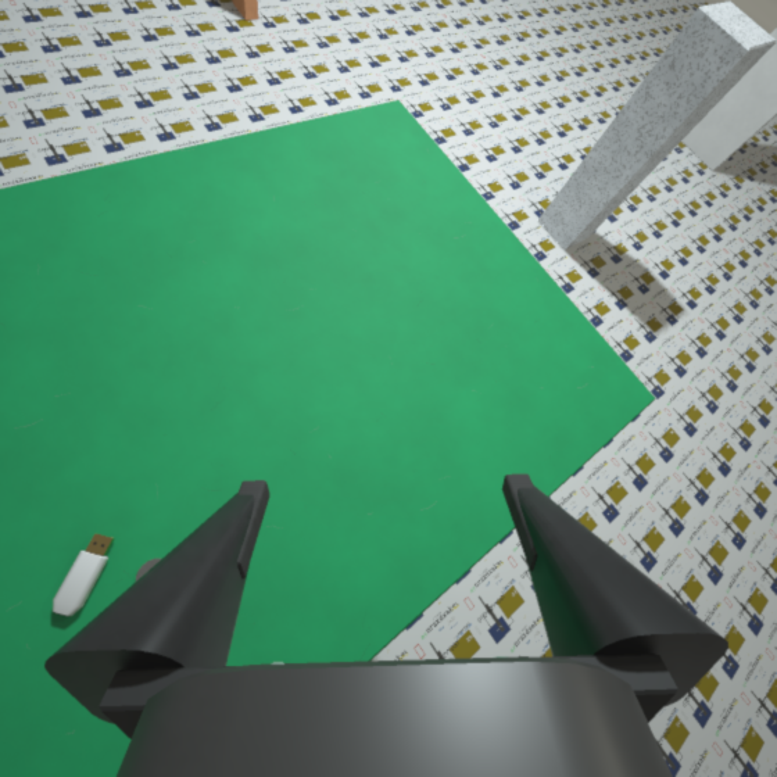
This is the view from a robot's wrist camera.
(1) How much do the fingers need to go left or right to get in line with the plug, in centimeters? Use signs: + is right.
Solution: -19.9
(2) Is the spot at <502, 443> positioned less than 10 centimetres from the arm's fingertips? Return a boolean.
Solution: false
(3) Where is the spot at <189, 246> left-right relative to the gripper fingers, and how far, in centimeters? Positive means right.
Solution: -18.4
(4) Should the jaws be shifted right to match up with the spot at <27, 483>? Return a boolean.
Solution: false
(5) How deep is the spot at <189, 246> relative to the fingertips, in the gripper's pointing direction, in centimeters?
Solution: 31.1
